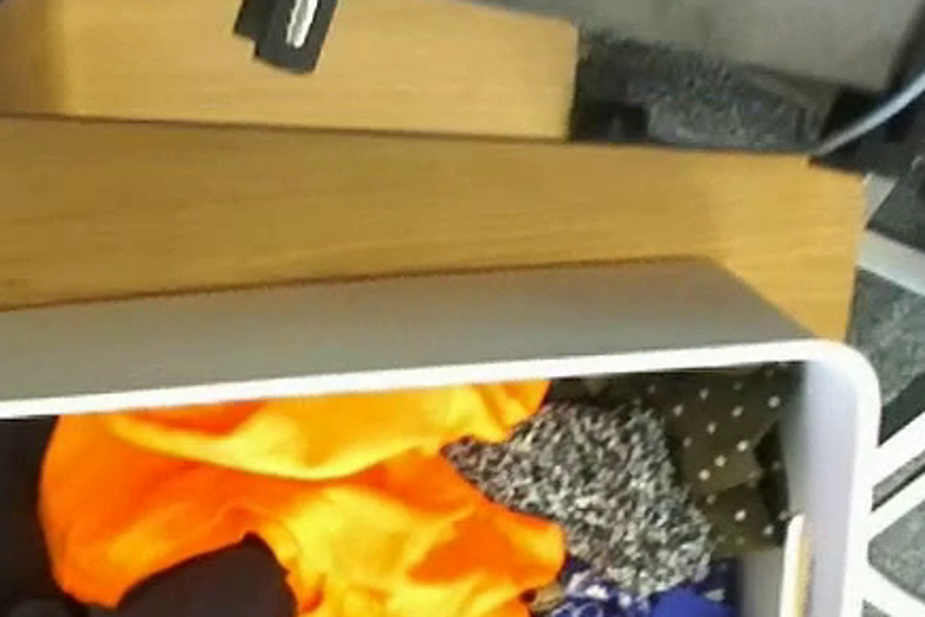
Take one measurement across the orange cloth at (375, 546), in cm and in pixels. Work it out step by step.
Real size ≈ 23.2 cm
Edges: (53, 569), (560, 534)
Size in pixels = √((560 - 53)² + (569 - 534)²) = 508 px
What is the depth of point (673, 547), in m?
0.693
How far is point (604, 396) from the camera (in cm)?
69.0
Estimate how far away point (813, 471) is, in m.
0.634
